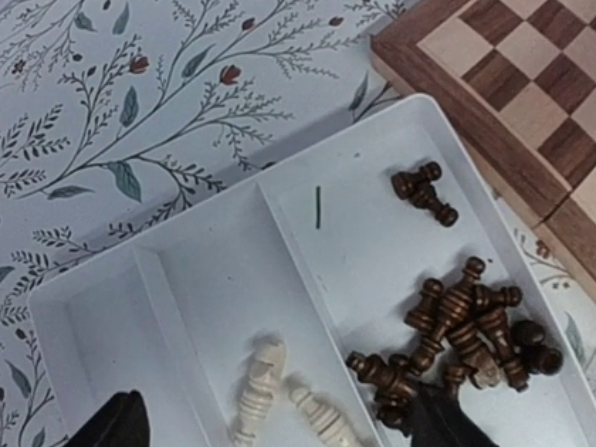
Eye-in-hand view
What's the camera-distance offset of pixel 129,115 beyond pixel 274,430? 6.3cm.
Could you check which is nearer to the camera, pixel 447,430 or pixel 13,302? Pixel 447,430.
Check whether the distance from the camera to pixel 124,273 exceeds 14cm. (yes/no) Yes.
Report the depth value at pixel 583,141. 23.3cm.
